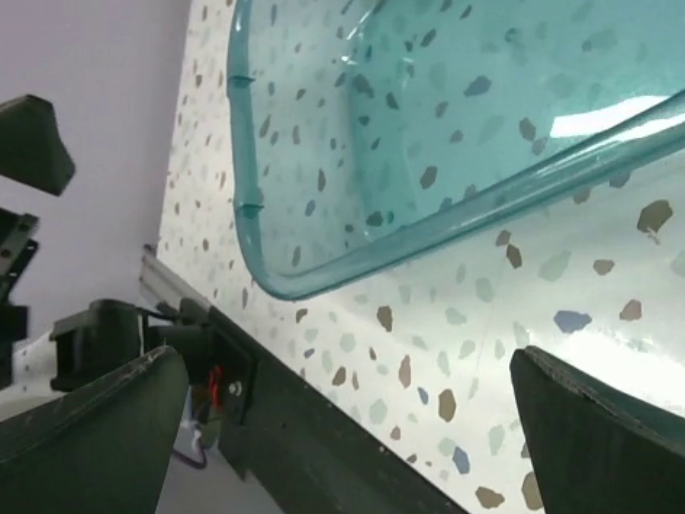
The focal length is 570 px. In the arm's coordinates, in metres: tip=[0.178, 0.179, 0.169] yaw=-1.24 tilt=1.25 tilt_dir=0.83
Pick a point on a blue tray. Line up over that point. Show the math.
Blue tray: pixel (431, 84)
Spot straight below the gripper: (659, 352)
Offset right in the image ≈ -0.130 m
Offset up in the image ≈ 0.168 m
Image right, in the arm's axes = (cos(yaw), sin(yaw)) = (cos(-1.24), sin(-1.24)) = (0.325, -0.946)
Image up, in the arm's axes = (-sin(yaw), cos(yaw)) = (0.946, 0.325)
Move = offset right × image right + offset up × image up = -0.130 × (0.325, -0.946) + 0.168 × (0.946, 0.325) = (0.117, 0.178) m
Goal = tip + move = (0.178, 0.179) + (0.117, 0.178) = (0.295, 0.357) m
Distance to move = √(0.117² + 0.178²) = 0.213 m
Lined up before moving (within 0.02 m)? 0.213 ≥ 0.02, so no
